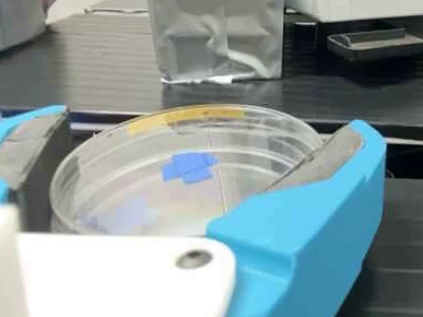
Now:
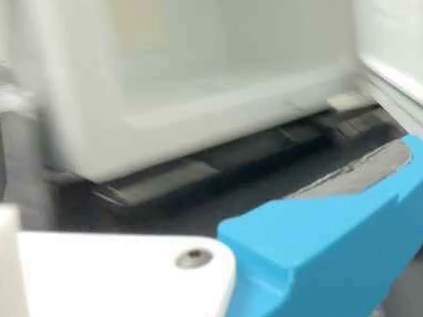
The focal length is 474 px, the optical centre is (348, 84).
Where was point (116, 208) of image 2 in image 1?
[345, 52]
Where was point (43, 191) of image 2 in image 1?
[282, 25]
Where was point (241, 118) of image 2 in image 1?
out of view
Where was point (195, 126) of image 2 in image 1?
out of view
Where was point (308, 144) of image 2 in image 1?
out of view
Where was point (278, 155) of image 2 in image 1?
out of view
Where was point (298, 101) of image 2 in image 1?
out of view
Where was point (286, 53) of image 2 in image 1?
out of view
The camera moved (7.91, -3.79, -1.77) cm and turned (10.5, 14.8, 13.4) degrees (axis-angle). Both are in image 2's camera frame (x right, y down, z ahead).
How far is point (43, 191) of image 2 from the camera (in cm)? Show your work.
In image 1: (282, 25)
Lens distortion: too large to triangulate
Depth by eye ≈ 34.3 cm
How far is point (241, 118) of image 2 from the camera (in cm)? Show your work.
In image 1: out of view, so can't triangulate
Depth by eye ≈ 45.8 cm
